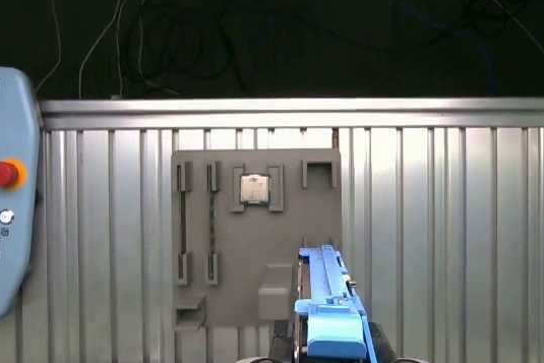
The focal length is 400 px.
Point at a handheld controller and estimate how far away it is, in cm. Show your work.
Location: (9, 109)
Opposite edges: (11, 69), (11, 307)
Size in the image = 307 - 69 = 238 px
Physical size ≈ 27.8 cm
Distance from the camera = focal length · physical size / size in the image = 400 · 27.8 / 238 = 46.7 cm
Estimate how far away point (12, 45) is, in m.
1.321
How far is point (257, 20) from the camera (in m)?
1.314
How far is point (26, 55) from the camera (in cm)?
132.2
